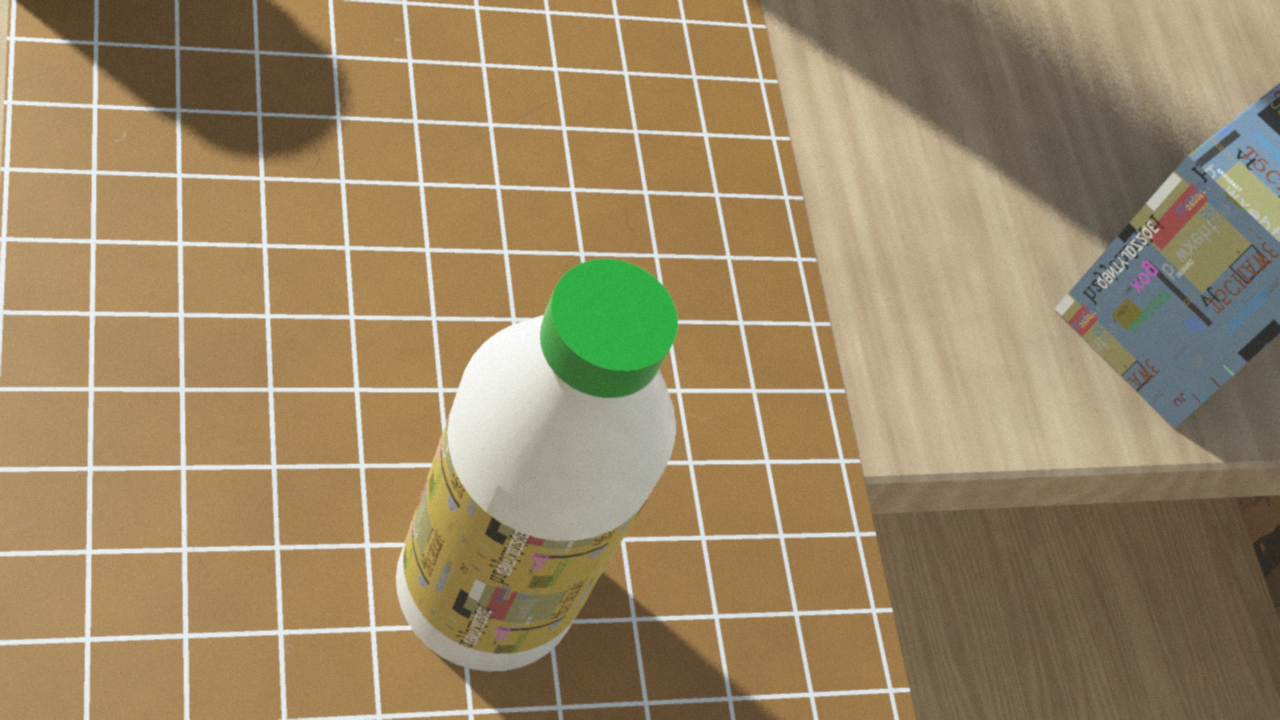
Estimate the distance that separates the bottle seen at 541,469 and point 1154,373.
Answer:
Roughly 293 millimeters
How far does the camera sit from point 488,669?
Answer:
Roughly 520 millimeters
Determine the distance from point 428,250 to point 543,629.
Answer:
Roughly 152 millimeters
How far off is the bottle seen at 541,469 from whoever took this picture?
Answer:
Roughly 422 millimeters
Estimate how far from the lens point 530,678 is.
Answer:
Roughly 524 millimeters
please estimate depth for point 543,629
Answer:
Roughly 500 millimeters
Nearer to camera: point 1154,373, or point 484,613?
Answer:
Point 484,613
